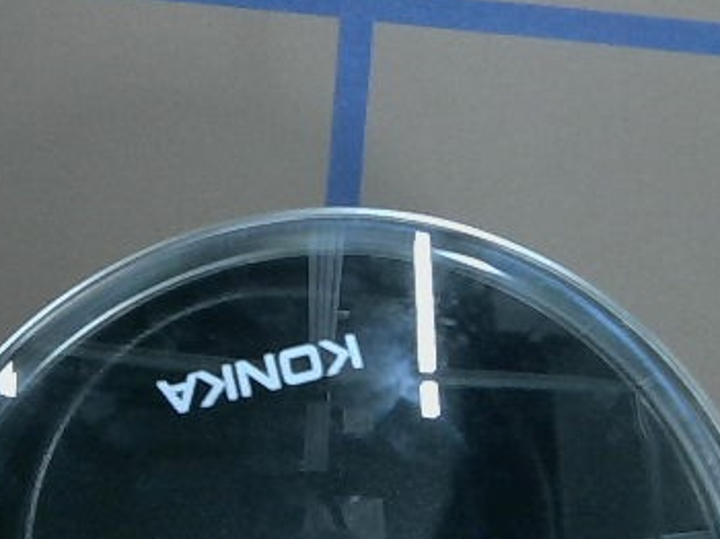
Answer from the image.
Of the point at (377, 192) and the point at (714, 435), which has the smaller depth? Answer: the point at (714, 435)
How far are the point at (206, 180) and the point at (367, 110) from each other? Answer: 5.1 centimeters
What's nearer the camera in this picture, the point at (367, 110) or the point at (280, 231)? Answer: the point at (280, 231)
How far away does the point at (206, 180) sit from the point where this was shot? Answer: 27.1 centimeters
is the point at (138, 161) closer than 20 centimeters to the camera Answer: nope
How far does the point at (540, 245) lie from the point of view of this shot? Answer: 28.3 centimeters
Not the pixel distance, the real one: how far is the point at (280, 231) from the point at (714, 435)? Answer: 10.2 centimeters
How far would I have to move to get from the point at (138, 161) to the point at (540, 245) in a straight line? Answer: 11.9 centimeters
